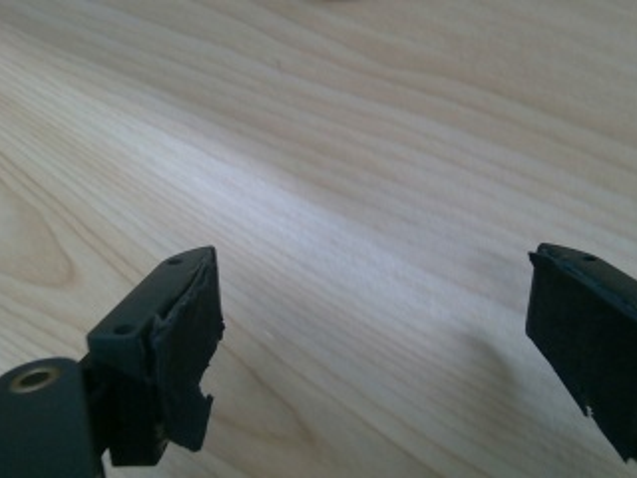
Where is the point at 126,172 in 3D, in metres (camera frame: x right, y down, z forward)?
(-0.064, -0.022, 0.148)

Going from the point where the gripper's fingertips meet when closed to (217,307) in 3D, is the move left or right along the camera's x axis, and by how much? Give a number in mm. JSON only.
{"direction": "left", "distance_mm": 35}

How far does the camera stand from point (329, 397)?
0.115 meters

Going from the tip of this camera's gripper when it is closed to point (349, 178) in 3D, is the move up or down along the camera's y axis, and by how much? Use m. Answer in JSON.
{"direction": "up", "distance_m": 0.027}

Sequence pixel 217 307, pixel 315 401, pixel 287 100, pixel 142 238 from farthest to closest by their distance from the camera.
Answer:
1. pixel 287 100
2. pixel 142 238
3. pixel 315 401
4. pixel 217 307

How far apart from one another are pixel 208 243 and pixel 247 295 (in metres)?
0.022

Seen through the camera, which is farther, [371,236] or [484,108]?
[484,108]

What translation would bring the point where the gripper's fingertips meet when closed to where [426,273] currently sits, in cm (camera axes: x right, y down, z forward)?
(1.9, 0.4, 1.6)

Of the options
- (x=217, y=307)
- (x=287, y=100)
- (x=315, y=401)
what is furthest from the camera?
(x=287, y=100)

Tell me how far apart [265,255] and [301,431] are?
51mm

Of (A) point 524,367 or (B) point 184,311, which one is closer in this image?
(B) point 184,311

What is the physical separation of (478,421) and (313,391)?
4.4cm

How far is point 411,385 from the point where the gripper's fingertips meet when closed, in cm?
3.5

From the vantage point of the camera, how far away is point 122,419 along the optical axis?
6.6cm

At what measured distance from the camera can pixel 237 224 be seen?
0.138m

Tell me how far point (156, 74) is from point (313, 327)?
116 millimetres

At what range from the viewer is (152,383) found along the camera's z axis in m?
0.065

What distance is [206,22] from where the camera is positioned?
0.179 m

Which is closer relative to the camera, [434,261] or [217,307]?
[217,307]

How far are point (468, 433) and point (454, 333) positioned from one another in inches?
1.01

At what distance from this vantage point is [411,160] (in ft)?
0.477

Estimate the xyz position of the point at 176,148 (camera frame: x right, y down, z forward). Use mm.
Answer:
(-49, -31, 152)

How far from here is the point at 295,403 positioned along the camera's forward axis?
0.375 ft

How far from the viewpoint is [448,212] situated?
0.136 meters

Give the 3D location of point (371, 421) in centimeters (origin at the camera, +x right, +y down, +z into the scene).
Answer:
(1.4, 4.7, 11.2)

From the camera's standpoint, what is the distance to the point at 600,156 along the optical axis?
5.63 inches

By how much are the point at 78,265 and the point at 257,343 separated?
6.1cm
